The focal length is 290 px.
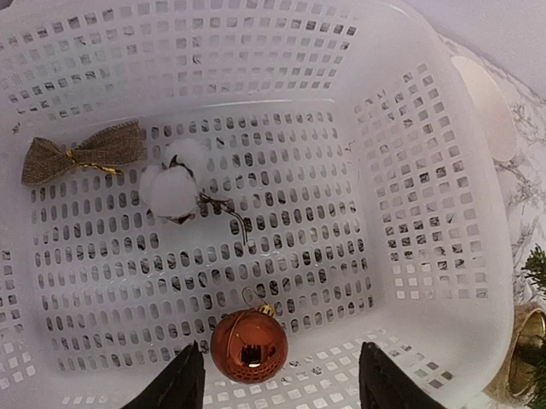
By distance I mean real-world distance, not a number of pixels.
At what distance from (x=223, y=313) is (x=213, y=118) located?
14.4cm

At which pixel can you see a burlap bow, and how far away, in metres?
(81, 153), 0.166 metres

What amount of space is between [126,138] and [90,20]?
3.55 inches

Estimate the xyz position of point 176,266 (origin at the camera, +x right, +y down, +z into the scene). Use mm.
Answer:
(-70, 38, 187)

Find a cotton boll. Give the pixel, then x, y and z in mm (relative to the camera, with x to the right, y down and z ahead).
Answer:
(173, 186), at (-60, -14, 159)

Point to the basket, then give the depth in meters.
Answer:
(478, 256), 0.150 meters

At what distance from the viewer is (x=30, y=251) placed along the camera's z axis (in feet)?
0.508

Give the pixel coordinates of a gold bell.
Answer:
(522,349)

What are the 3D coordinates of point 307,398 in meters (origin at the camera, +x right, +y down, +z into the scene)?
(0.019, 0.122, 0.159)

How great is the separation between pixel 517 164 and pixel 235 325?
43.7 centimetres

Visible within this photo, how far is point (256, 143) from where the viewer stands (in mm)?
219

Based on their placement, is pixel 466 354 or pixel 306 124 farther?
pixel 306 124

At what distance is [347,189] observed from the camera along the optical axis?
0.761 ft

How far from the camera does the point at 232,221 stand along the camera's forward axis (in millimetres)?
204

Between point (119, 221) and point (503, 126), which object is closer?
point (119, 221)

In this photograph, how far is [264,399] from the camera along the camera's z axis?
163 millimetres

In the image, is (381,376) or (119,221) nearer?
(381,376)

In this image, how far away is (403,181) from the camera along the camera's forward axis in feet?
0.657

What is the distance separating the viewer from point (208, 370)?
0.182 metres

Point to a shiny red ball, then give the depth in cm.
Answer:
(248, 345), 15.4 cm

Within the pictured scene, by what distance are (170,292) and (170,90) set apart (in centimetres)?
13.8

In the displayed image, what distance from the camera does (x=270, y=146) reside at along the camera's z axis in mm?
218
